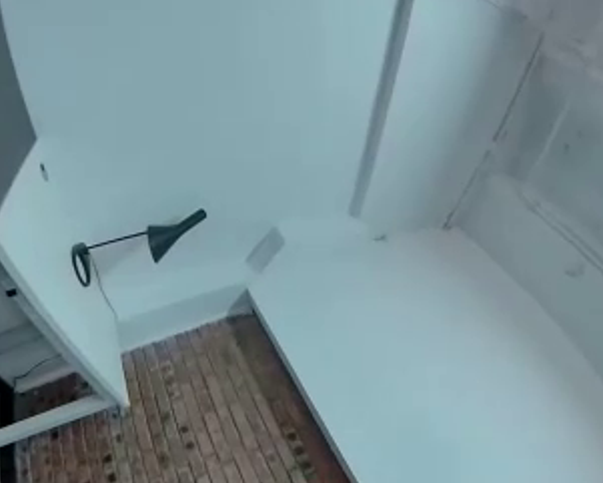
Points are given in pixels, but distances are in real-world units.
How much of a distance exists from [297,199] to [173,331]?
33.41 inches

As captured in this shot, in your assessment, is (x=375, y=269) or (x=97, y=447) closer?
(x=97, y=447)

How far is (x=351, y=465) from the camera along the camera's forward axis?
787 millimetres

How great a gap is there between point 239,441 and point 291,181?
3.624 ft

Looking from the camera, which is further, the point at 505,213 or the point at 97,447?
the point at 505,213

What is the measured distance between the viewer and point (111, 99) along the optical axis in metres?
0.86

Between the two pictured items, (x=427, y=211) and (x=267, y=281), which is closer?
(x=267, y=281)

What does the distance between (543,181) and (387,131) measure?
39.86 inches

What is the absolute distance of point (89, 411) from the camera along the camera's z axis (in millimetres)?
785

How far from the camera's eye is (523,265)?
5.415ft

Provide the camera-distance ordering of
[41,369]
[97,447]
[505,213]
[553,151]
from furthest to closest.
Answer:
[505,213] → [553,151] → [41,369] → [97,447]

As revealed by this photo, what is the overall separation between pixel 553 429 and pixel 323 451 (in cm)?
105.9

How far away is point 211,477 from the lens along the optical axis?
803mm

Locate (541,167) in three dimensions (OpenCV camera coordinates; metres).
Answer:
(1.356, -0.517, 1.556)

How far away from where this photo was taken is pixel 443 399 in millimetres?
1012

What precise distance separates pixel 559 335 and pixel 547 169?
95.2cm

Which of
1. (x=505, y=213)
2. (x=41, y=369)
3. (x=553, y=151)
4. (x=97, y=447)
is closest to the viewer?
(x=97, y=447)

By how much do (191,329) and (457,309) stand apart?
4.405 feet

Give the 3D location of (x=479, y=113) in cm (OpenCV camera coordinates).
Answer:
(93.8, -74.5, 156.1)

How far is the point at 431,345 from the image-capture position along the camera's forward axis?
1227 mm

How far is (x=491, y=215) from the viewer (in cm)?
184.8

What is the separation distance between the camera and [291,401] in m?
1.09

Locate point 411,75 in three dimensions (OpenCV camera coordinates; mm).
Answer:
(449, -721, 1258)
